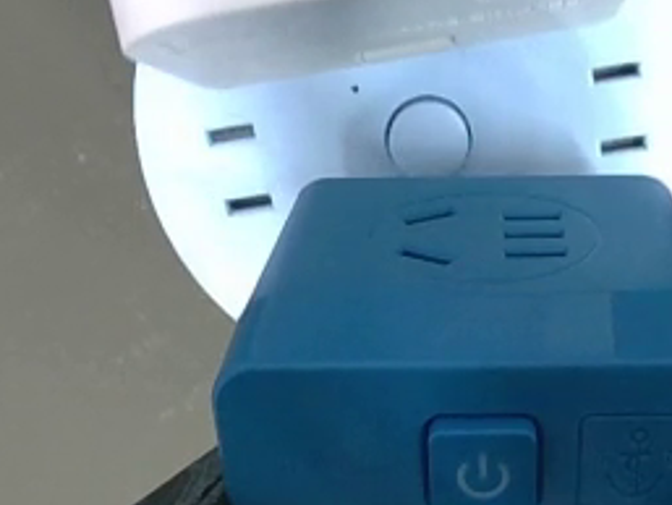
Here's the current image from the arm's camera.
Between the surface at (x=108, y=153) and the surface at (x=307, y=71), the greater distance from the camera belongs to the surface at (x=108, y=153).
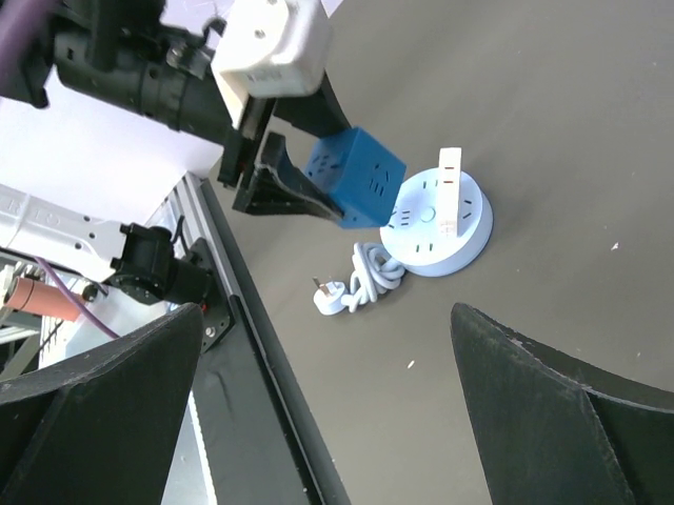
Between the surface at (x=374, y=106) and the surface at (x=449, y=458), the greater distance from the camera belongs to the surface at (x=374, y=106).
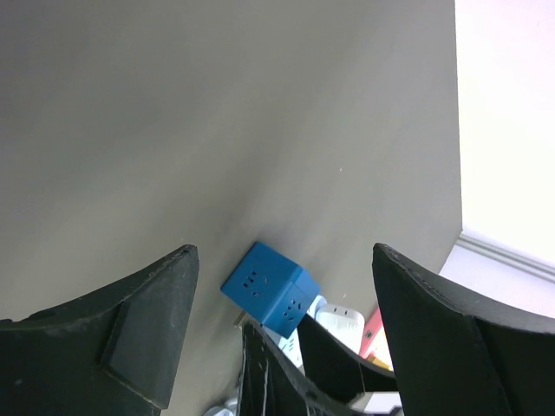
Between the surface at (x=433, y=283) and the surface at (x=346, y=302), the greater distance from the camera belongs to the surface at (x=346, y=302).
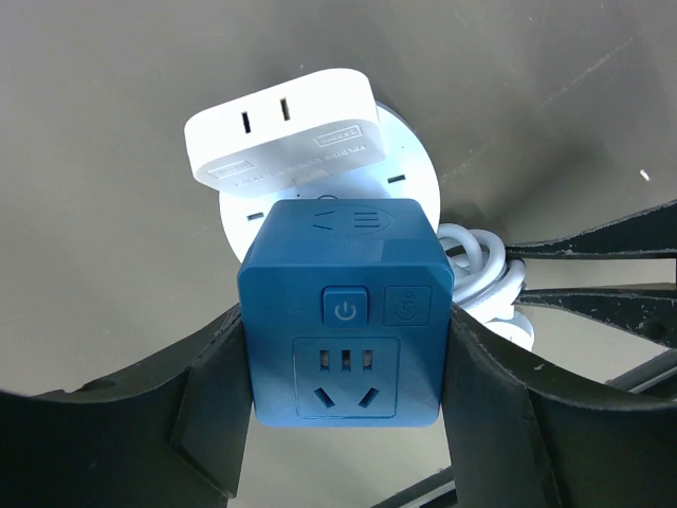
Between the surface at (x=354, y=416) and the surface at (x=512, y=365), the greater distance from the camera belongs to the surface at (x=354, y=416).
